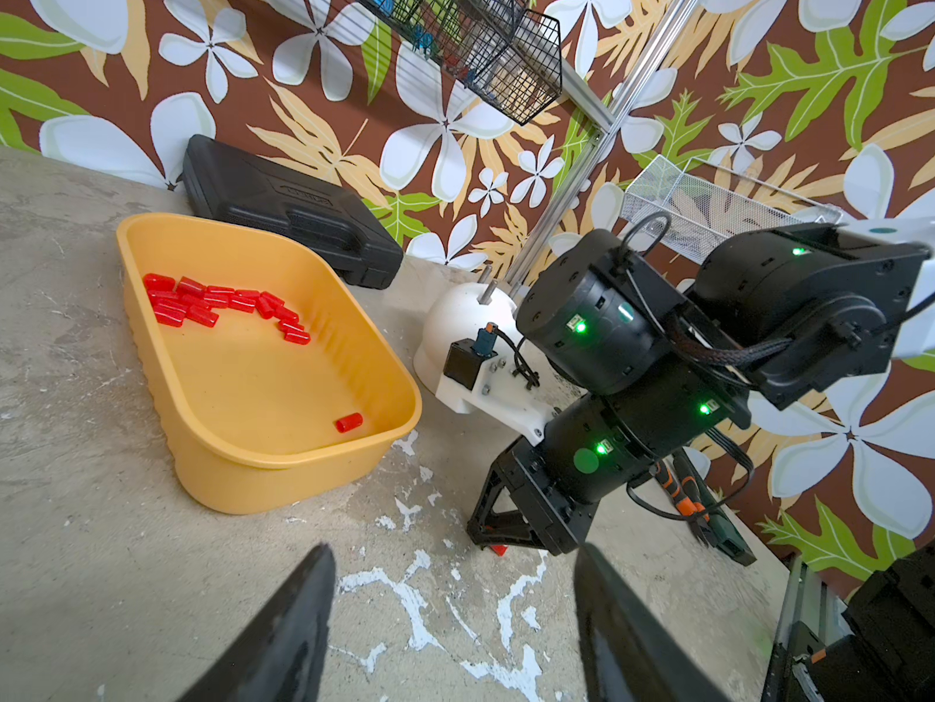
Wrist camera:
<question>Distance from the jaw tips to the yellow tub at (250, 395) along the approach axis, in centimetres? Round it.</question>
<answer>About 19 cm, forward only.</answer>
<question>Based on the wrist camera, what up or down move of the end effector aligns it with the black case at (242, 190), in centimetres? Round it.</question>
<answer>Go 3 cm up.</answer>
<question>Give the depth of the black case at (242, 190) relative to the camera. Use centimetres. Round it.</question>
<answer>About 42 cm from the camera.</answer>
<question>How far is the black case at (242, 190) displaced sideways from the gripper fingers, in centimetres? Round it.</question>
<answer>For the black case at (242, 190): 23 cm left.</answer>
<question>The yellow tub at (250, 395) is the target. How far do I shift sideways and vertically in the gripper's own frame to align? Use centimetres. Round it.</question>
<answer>Shift 16 cm left and 8 cm down.</answer>
